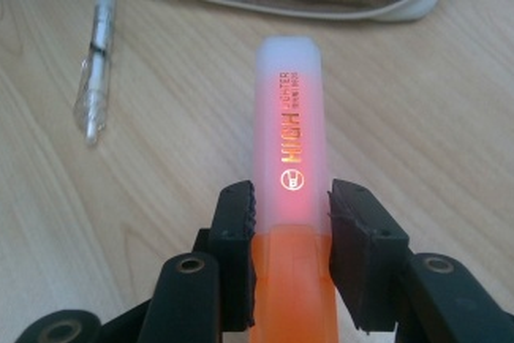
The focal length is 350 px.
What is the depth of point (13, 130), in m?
0.182
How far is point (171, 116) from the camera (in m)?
0.180
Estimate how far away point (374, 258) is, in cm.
6.7
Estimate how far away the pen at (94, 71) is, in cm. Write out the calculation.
Actual size ≈ 1.4 cm
Opposite edges: (82, 71), (108, 73)
Size in pixels = √((108 − 82)² + (73 − 71)²) = 26 px
Distance from the camera = focal length × actual size / size in pixels = 350 × 1.4 / 26 = 18.8 cm
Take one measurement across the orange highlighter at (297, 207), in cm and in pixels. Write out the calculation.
Actual size ≈ 1.7 cm
Opposite edges: (257, 207), (328, 207)
Size in pixels = 328 − 257 = 71 px
